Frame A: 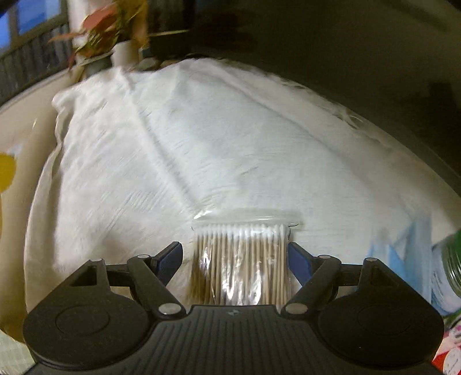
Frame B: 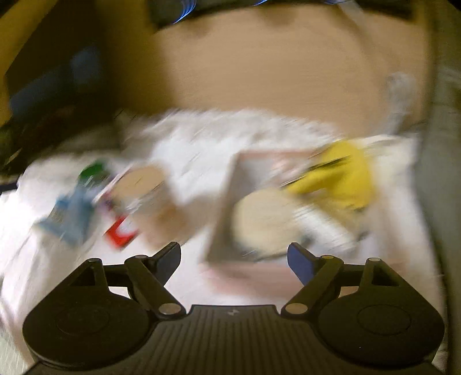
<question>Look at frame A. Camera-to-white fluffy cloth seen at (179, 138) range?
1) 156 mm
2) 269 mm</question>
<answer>2) 269 mm</answer>
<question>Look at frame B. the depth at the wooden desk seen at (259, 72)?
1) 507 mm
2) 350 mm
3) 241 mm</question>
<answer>2) 350 mm</answer>
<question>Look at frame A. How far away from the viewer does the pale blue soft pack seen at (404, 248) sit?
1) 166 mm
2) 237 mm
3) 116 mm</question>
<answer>1) 166 mm</answer>
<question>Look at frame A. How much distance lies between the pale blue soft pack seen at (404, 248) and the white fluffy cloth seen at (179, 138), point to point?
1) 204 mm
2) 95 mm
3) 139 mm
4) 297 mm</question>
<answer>4) 297 mm</answer>
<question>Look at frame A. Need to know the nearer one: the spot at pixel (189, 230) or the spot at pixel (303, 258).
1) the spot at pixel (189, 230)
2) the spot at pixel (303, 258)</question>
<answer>2) the spot at pixel (303, 258)</answer>
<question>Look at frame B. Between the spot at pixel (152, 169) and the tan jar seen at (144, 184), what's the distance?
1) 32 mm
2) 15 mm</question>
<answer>1) 32 mm</answer>
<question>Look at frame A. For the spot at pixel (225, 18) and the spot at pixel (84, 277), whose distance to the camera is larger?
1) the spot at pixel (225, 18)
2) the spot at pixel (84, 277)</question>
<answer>1) the spot at pixel (225, 18)</answer>
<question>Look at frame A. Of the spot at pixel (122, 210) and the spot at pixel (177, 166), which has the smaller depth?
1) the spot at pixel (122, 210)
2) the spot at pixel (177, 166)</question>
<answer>1) the spot at pixel (122, 210)</answer>
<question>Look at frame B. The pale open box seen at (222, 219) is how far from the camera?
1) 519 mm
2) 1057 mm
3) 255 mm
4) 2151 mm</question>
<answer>3) 255 mm</answer>
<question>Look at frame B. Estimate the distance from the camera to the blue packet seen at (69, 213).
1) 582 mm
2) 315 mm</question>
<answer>2) 315 mm</answer>
